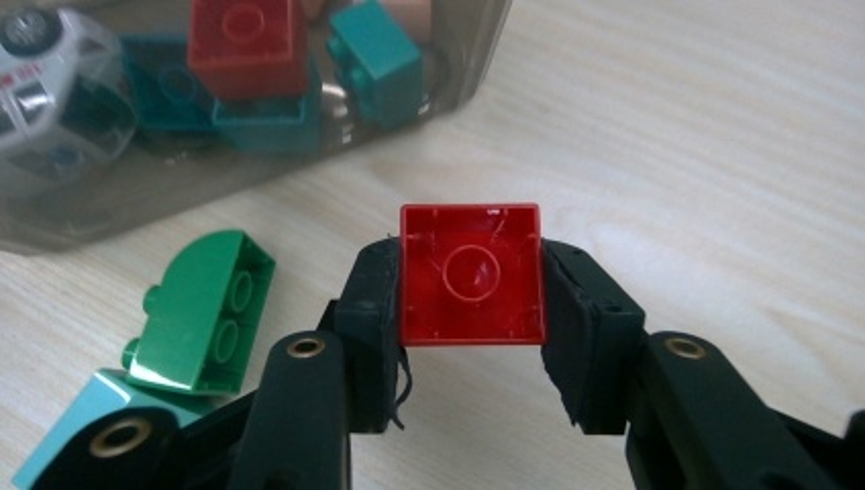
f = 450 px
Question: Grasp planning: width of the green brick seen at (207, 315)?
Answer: I'd say 3.5 cm.

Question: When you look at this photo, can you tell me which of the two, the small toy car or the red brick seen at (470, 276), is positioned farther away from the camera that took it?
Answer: The small toy car, I'd say.

